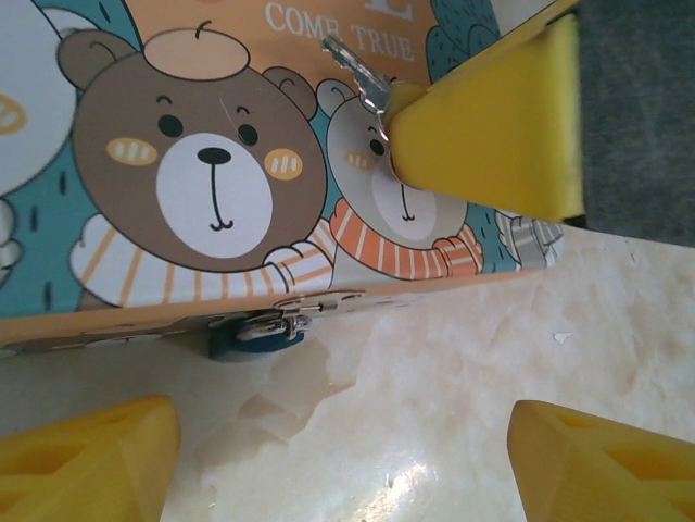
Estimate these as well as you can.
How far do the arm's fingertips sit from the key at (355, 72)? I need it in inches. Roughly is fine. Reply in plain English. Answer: The distance from the fingertips to the key at (355, 72) is 3 inches.
